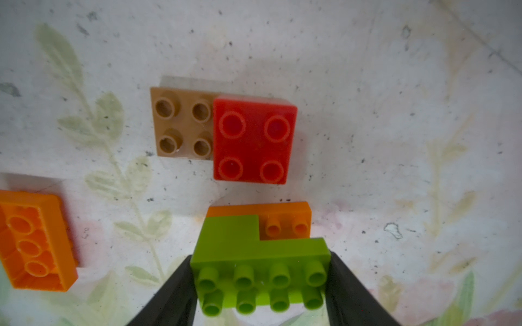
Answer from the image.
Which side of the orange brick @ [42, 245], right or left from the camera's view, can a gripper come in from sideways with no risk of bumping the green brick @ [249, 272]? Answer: Left.
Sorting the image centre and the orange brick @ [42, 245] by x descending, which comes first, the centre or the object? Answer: The centre.
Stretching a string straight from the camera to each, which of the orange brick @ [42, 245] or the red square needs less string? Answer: The red square.
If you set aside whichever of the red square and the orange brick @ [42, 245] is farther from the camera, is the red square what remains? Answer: Yes.
